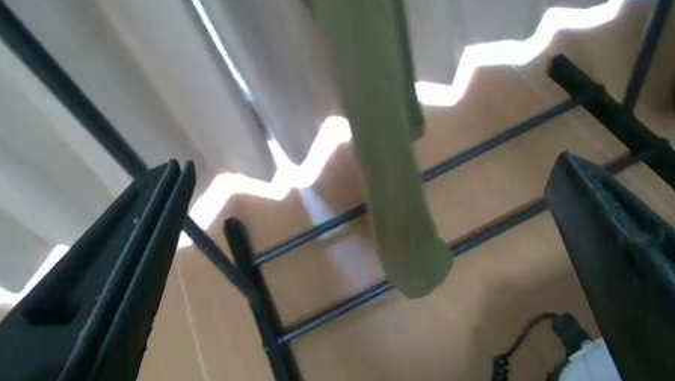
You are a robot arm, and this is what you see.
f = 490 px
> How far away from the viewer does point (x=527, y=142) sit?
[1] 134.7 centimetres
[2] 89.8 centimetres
2
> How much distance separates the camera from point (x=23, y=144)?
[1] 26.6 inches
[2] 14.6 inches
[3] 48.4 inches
1
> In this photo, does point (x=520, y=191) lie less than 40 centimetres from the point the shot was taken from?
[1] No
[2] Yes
1
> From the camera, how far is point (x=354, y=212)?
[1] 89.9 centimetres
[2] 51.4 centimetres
1
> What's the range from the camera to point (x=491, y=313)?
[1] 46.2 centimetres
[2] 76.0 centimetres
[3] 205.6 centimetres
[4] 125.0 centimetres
2
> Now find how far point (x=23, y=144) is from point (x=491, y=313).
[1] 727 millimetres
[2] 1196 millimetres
1
